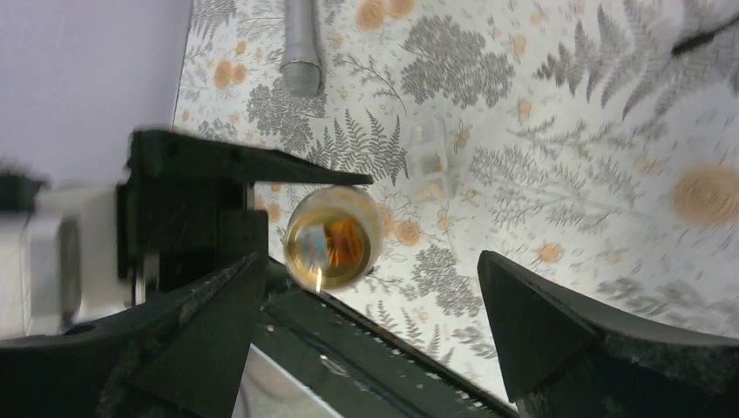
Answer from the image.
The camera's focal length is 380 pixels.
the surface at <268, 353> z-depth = 0.54 m
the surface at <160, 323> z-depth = 0.08 m
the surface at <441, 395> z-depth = 0.40 m
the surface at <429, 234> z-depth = 0.40 m
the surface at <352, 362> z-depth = 0.46 m
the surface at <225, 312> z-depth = 0.11 m
